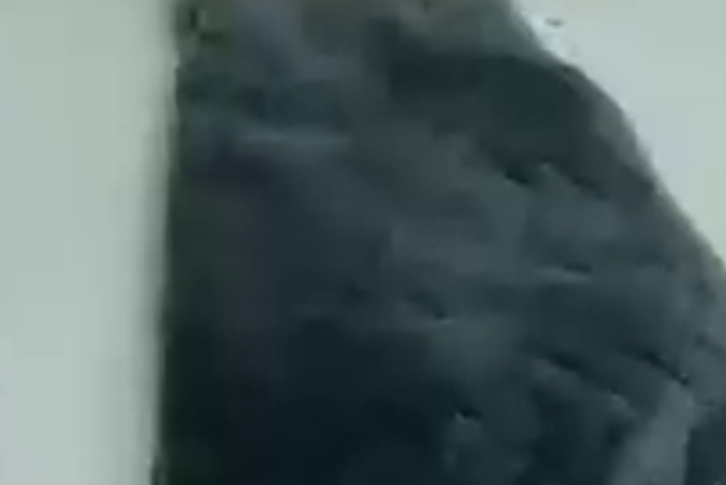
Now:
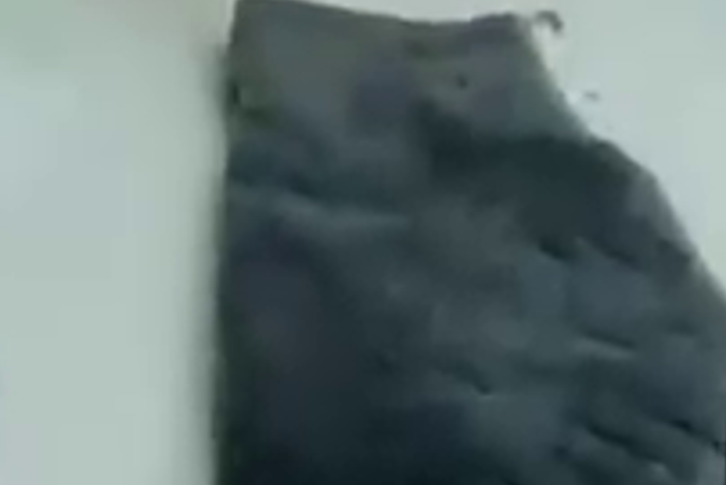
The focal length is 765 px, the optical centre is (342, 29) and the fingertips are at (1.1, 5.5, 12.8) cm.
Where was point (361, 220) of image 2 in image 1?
[317, 140]
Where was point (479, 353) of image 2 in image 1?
[436, 279]
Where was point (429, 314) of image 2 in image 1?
[386, 238]
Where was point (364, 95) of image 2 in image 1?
[321, 13]
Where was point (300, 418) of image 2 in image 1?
[249, 344]
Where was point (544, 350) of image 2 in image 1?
[502, 275]
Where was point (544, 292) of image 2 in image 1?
[505, 218]
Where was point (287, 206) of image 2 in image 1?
[242, 126]
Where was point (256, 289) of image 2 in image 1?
[208, 210]
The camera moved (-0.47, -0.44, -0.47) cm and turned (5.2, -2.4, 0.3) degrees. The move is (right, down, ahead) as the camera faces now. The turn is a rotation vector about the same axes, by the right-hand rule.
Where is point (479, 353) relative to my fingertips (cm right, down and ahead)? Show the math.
In image 1: (436, 279)
Lens distortion: too large to triangulate
Depth by eye ≈ 20.1 cm
Right of the camera ≈ 3.9 cm
Down from the camera ≈ 9.2 cm
Offset = (right, down, depth) - fingertips = (3.9, 9.2, 20.1) - (1.1, 5.5, 12.8) = (2.8, 3.7, 7.3) cm
Between the fingers? no
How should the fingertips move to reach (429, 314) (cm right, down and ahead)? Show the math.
In image 1: (386, 238)
Lens distortion: too large to triangulate
Depth by eye ≈ 21.5 cm
Right of the camera ≈ 2.6 cm
Down from the camera ≈ 8.5 cm
Offset = (right, down, depth) - fingertips = (2.6, 8.5, 21.5) - (1.1, 5.5, 12.8) = (1.5, 3.0, 8.7) cm
Between the fingers? no
